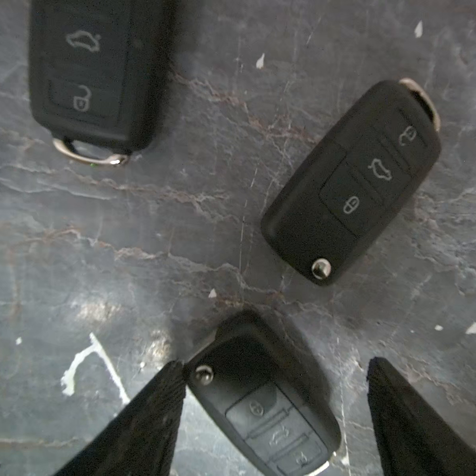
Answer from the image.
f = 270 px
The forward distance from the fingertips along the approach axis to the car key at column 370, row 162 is 20 mm.
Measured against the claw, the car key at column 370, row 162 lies right.
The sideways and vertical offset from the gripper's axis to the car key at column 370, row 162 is 29 mm to the right and 68 mm up.
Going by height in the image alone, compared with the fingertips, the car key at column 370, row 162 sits higher.
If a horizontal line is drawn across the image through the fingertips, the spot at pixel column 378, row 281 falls above it.
